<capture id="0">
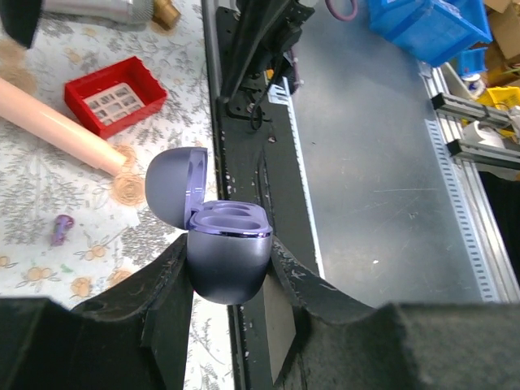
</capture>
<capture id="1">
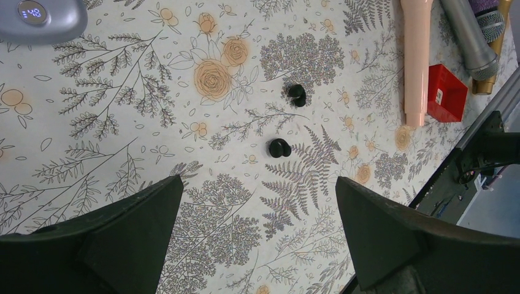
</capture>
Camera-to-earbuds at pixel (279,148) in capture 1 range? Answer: Looks like 30.0 cm.
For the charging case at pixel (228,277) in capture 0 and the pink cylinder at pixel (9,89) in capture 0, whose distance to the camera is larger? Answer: The pink cylinder lies farther out.
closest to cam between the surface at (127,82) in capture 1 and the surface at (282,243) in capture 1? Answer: the surface at (127,82) in capture 1
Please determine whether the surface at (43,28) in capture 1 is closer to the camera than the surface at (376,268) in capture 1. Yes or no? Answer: No.
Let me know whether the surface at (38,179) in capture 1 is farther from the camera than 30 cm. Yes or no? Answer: No.
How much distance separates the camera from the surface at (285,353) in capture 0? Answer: About 8.4 cm from the camera.
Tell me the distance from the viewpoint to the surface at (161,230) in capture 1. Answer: Estimated at 11.9 cm.
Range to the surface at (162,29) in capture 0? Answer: 49.1 cm, roughly.
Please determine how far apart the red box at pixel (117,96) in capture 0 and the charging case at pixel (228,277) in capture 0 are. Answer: ~38.2 cm
